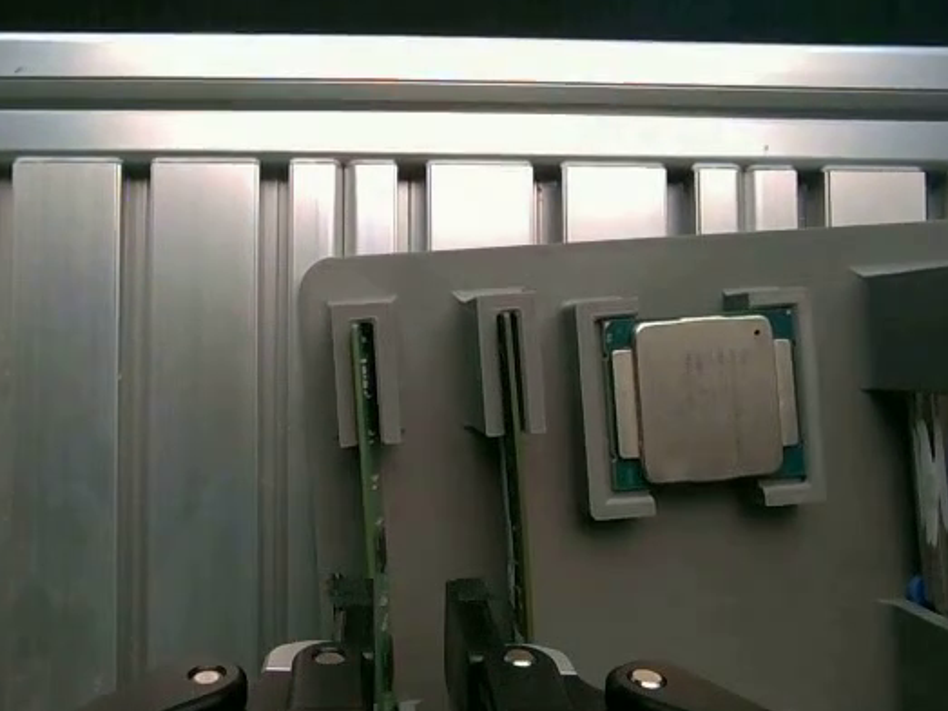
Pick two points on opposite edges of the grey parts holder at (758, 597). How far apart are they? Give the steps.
Actual size ≈ 17.0 cm
Edges: (317, 507), (906, 472)
Apparent size = √((906 − 317)² + (507 − 472)²) = 590 px
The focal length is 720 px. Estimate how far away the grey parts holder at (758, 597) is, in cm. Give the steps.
Depth = focal length × actual size / apparent size = 720 × 17.0 / 590 = 20.7 cm
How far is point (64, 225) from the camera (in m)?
0.207
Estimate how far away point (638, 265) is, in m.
0.203
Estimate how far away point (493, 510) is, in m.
0.197
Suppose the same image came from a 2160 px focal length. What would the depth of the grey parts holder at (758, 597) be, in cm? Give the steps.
Depth = focal length × actual size / apparent size = 2160 × 17.0 / 590 = 62.2 cm
